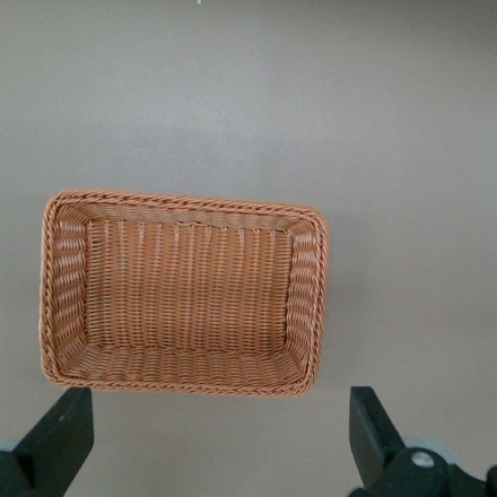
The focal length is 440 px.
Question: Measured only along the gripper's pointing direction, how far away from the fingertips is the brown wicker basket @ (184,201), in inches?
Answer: Around 14.6 inches forward.

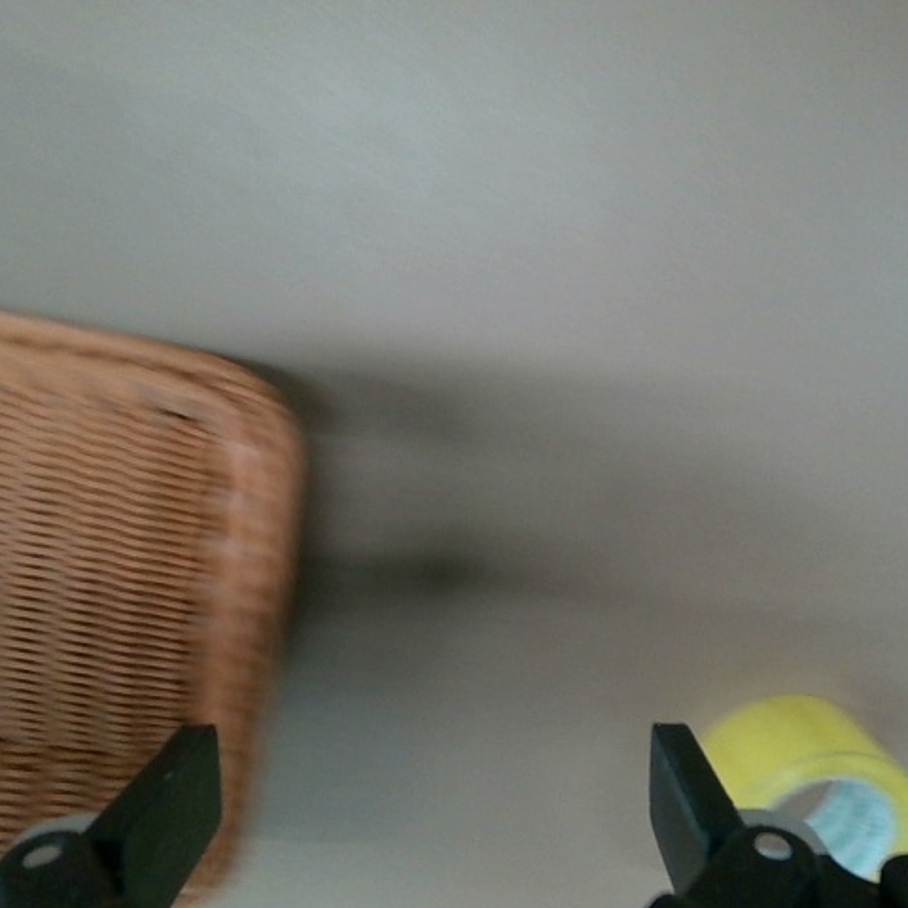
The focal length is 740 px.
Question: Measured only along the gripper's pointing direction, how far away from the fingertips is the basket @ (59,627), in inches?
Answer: Around 6.8 inches forward.

